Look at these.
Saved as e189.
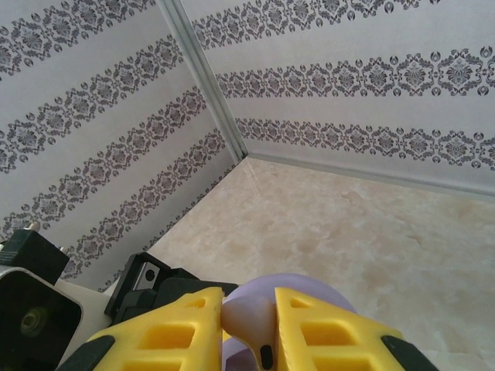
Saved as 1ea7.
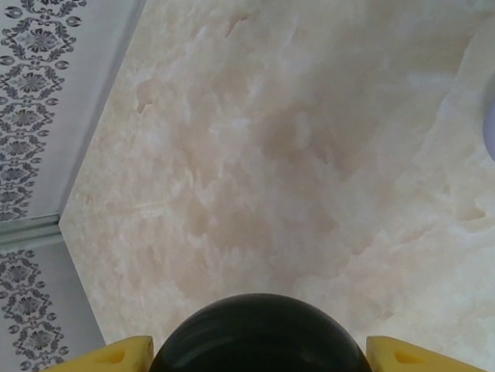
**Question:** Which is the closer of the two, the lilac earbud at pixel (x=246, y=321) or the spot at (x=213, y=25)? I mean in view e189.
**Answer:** Of the lilac earbud at pixel (x=246, y=321) and the spot at (x=213, y=25), the shallower in depth is the lilac earbud at pixel (x=246, y=321).

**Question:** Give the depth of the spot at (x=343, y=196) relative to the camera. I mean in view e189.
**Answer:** Looking through the camera, the spot at (x=343, y=196) is about 62.6 cm away.

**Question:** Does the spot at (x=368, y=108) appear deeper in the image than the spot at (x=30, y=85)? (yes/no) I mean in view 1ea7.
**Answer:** No.

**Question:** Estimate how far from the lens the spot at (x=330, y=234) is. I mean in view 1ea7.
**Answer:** The distance from the camera to the spot at (x=330, y=234) comes out to 28.1 cm.

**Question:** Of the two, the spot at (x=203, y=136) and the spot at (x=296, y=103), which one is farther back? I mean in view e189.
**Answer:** Given the spot at (x=203, y=136) and the spot at (x=296, y=103), the farther one from the lens is the spot at (x=203, y=136).

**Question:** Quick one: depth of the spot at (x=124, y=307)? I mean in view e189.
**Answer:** The distance between the lens and the spot at (x=124, y=307) is 13.6 cm.

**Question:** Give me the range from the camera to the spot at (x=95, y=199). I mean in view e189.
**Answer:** The spot at (x=95, y=199) sits 69.4 cm from the camera.

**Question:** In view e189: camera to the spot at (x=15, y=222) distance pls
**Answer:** In camera coordinates, the spot at (x=15, y=222) has a depth of 59.6 cm.

